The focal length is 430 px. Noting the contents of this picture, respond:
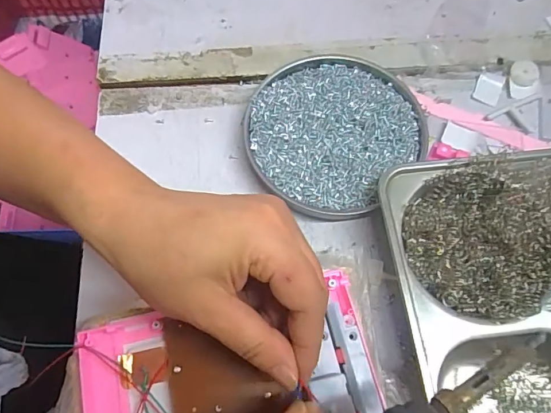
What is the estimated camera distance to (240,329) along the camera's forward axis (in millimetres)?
202

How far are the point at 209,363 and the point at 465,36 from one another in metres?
0.345

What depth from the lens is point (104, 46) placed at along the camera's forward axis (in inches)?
14.76

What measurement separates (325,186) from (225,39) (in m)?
0.168

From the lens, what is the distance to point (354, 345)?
0.247m

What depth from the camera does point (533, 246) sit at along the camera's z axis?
0.895ft

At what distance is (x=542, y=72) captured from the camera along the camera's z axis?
375mm

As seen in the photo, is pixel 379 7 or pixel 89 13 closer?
pixel 379 7

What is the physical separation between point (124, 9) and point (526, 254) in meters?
0.381

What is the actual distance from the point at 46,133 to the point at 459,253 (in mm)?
257

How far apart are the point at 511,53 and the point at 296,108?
20.0 centimetres

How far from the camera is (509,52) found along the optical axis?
0.381 m

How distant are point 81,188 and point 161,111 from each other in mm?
159

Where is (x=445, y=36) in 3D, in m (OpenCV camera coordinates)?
(0.151, -0.151, 0.388)

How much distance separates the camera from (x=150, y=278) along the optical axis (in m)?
0.201

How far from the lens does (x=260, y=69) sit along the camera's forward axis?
1.209 ft

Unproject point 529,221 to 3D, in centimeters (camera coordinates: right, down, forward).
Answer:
(15.8, 0.9, 27.4)

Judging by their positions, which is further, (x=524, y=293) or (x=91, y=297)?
(x=91, y=297)

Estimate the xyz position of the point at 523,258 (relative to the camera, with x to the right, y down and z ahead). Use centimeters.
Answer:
(15.2, 3.2, 27.2)

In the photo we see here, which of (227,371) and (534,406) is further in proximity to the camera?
(534,406)

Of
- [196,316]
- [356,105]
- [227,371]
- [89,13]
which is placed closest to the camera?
[196,316]

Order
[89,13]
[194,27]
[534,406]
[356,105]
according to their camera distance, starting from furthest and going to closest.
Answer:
1. [89,13]
2. [194,27]
3. [356,105]
4. [534,406]

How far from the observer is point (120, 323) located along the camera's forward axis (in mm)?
257
